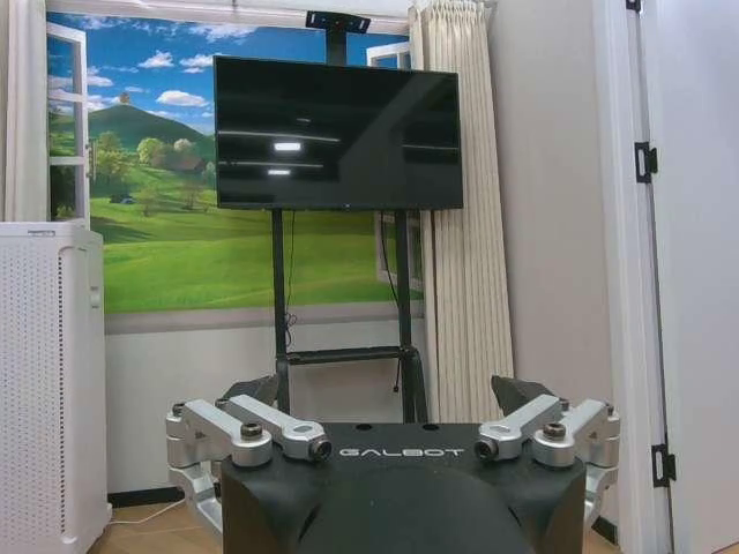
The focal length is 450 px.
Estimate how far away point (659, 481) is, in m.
1.280
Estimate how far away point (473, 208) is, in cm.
193.2
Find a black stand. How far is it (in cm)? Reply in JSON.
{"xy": [342, 357], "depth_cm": 167.3}
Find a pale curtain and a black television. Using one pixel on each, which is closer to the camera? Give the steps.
Pale curtain: pixel (463, 231), depth ≈ 192.4 cm
Black television: pixel (337, 134), depth ≈ 172.0 cm
Compare the depths: 172.0 < 192.4
Answer: black television
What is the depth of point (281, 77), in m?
1.676
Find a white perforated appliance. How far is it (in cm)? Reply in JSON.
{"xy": [45, 382], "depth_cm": 127.8}
